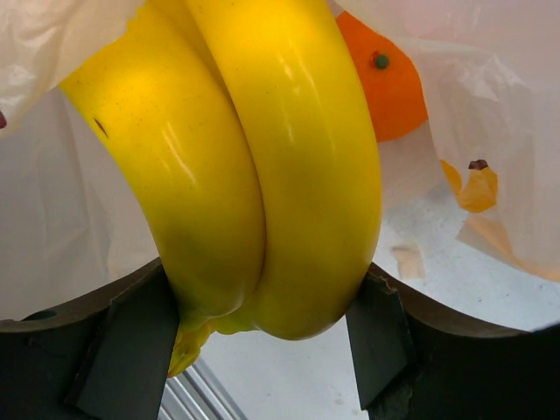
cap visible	Nope.
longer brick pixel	No longer brick visible.
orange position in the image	(385, 79)
